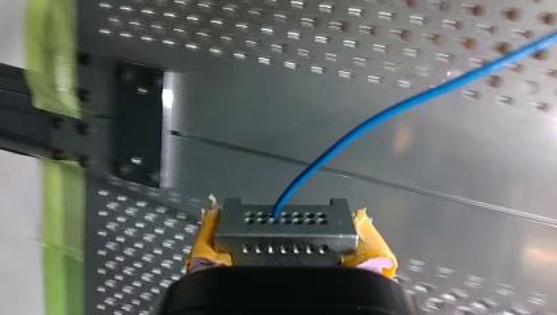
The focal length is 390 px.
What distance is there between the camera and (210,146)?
0.319m

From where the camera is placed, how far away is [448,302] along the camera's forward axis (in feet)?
0.942

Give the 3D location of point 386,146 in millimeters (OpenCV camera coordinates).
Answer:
(75, -16, 277)

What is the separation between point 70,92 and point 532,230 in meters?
0.374

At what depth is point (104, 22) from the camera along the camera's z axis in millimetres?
323

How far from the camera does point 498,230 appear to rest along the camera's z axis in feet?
0.872

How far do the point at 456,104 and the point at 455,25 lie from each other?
49 millimetres

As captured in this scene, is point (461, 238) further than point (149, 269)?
No

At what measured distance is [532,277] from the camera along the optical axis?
0.266m

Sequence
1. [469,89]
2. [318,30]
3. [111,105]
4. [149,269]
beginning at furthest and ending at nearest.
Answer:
[149,269] → [111,105] → [318,30] → [469,89]

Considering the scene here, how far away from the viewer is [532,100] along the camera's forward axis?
9.58 inches

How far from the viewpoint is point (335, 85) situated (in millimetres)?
278

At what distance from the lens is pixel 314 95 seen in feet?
0.932

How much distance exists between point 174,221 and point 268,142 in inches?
4.54

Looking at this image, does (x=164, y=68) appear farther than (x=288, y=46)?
Yes

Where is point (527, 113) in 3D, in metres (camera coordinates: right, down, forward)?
(0.153, -0.034, 0.246)

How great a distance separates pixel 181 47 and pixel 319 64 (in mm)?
110
